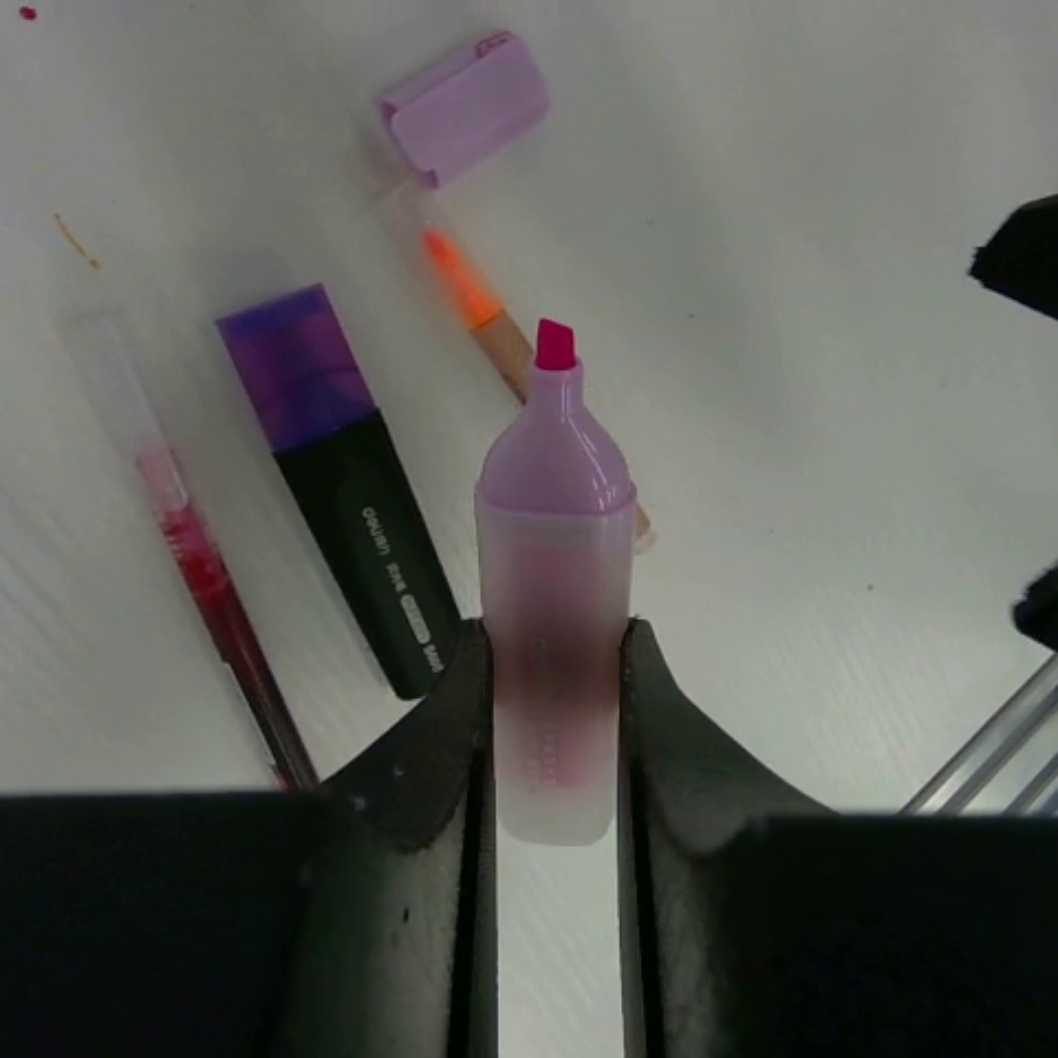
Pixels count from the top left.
1. Suppose a cable pulls the pink pen at (554,497) and the red-pink pen at (95,340) toward the lens at the same speed. Does the pink pen at (554,497) arrive first?
yes
2. When shrinking the frame from the right edge only, which survives the crop longest, the red-pink pen at (95,340) or the pink pen at (554,497)?
the red-pink pen
3. Which one, the pale purple cap at (481,98) or the red-pink pen at (95,340), is not the leftmost of the two?
the pale purple cap
4. Pulled directly away from the camera, would the pale purple cap at (481,98) lead the way ahead of the pink pen at (554,497)?
yes
